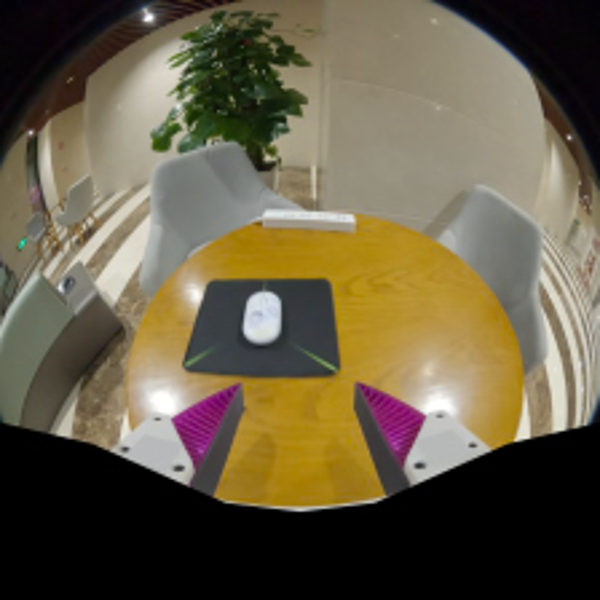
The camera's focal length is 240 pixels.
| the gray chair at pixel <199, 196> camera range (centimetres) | 95.8 |
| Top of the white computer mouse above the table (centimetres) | 3.0 |
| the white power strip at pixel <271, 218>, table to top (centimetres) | 3.2 |
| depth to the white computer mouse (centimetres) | 35.5 |
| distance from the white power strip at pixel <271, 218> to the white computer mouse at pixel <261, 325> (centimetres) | 32.6 |
